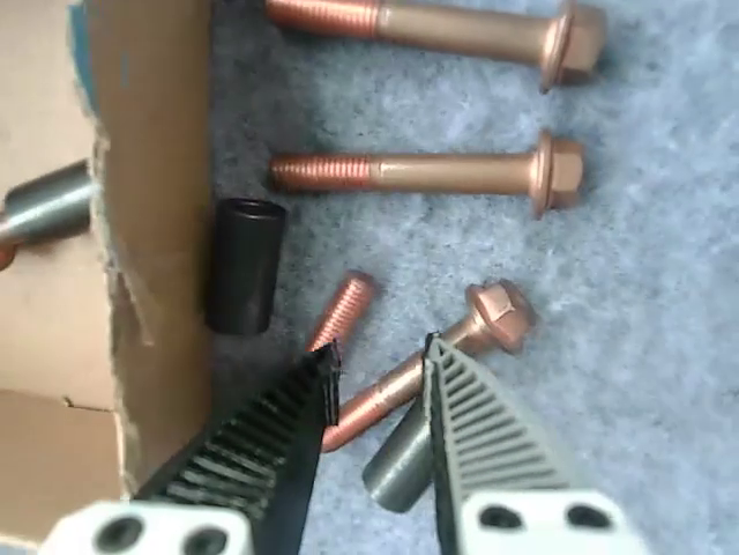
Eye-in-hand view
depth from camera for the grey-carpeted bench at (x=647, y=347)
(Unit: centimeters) ~13.8 centimetres
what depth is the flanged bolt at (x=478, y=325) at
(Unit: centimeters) ~13.4 centimetres
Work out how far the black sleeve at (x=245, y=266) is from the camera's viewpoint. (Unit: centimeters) ~13.6 centimetres
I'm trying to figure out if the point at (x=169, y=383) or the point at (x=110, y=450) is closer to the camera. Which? The point at (x=169, y=383)
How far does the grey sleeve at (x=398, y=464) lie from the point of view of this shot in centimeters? ~14.4 centimetres
